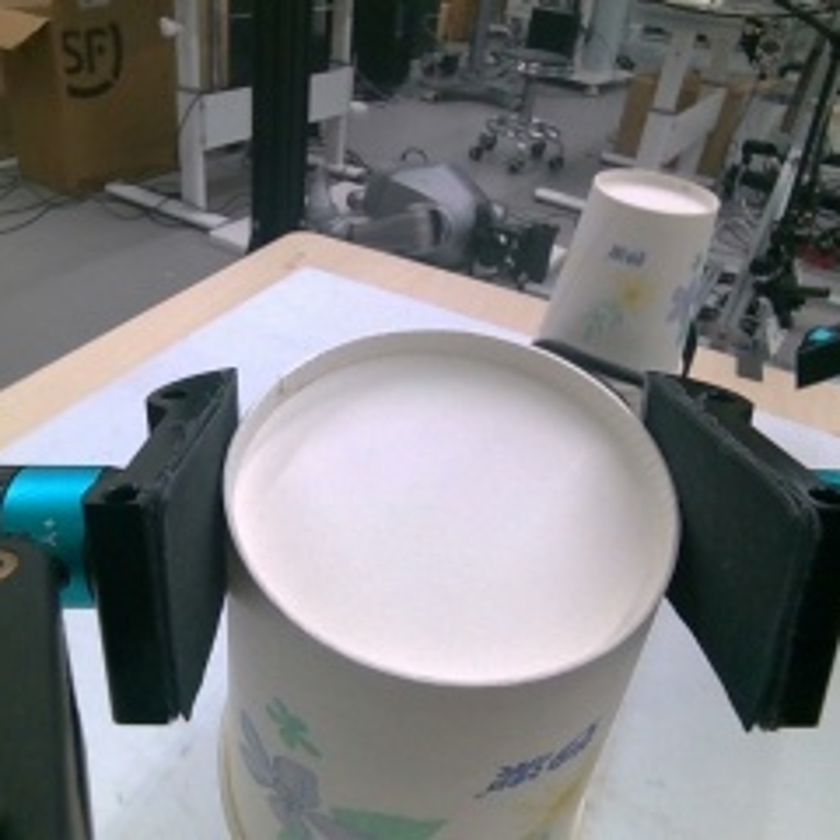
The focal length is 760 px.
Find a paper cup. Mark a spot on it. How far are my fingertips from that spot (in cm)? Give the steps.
Where the fingertips would meet: pixel (436, 470), depth ≈ 11.4 cm
Paper cup: pixel (624, 295), depth ≈ 32.3 cm
Forward = object depth - fingertip depth = 32.3 - 11.4 = 20.9 cm
Right of the fingertips ≈ 9.8 cm
Down from the fingertips ≈ -6.0 cm
Total distance = √(forward² + right² + down²) = √(20.9² + 9.8² + (-6.0)²) = 23.9 cm
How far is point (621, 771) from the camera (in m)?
0.314
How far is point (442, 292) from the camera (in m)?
0.708
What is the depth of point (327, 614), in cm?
7.5
